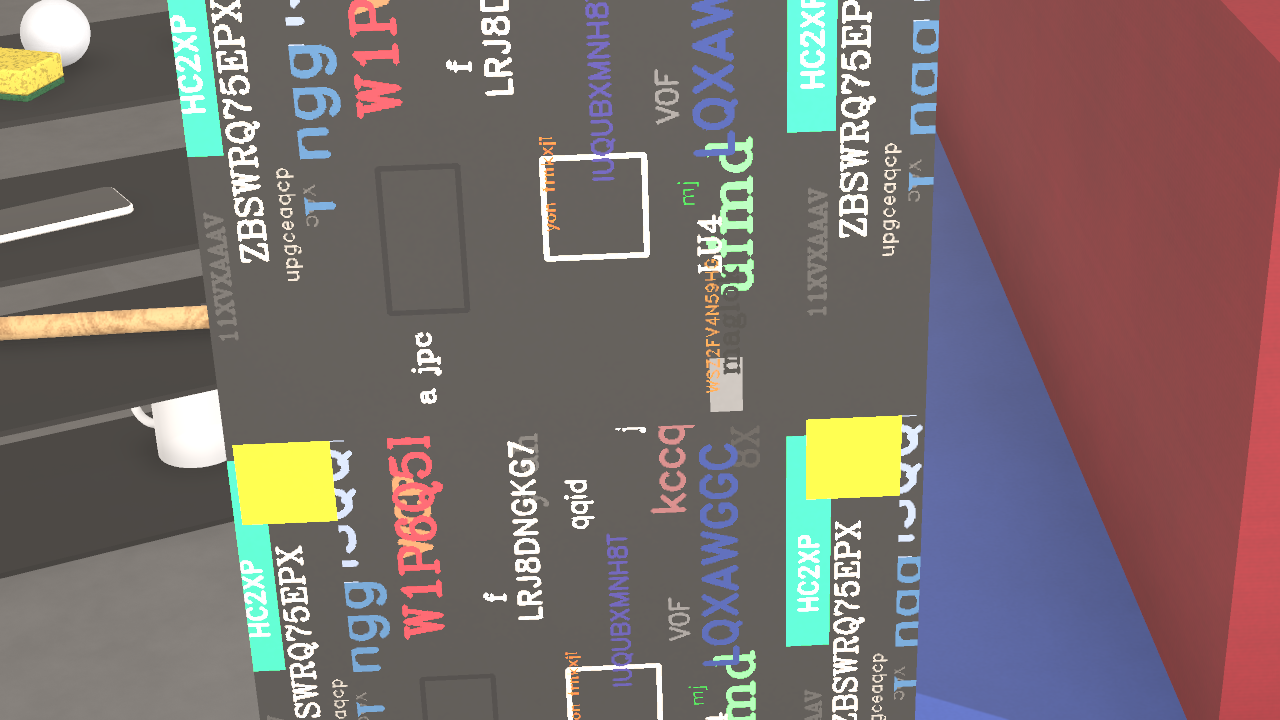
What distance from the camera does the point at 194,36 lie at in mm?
246

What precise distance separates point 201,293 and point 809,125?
83.81 inches

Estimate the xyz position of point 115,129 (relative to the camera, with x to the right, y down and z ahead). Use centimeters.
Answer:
(-82.8, -36.4, 331.5)

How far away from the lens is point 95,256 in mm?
2025

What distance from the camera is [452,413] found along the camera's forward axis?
10.57 inches

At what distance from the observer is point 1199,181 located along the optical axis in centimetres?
33.9

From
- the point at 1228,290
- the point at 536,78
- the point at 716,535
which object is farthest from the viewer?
the point at 1228,290

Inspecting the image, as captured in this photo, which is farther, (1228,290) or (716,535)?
(1228,290)

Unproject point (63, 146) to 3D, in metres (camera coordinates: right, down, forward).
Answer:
(-0.892, -0.330, 3.250)

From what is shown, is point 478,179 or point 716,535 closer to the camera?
point 478,179

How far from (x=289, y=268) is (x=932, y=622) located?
172 mm

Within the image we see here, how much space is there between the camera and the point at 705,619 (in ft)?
0.930

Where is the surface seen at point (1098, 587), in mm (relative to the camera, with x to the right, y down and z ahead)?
(87, 43, 396)

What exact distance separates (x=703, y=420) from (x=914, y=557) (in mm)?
36

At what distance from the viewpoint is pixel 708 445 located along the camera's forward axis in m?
0.272

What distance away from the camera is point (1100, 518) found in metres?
0.420

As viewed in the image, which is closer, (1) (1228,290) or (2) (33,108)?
(1) (1228,290)

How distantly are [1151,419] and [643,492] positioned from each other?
0.136 meters

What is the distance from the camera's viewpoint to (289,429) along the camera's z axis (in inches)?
10.57

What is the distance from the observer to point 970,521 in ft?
1.378

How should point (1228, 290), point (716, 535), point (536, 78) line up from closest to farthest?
point (536, 78), point (716, 535), point (1228, 290)

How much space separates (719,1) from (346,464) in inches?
3.03
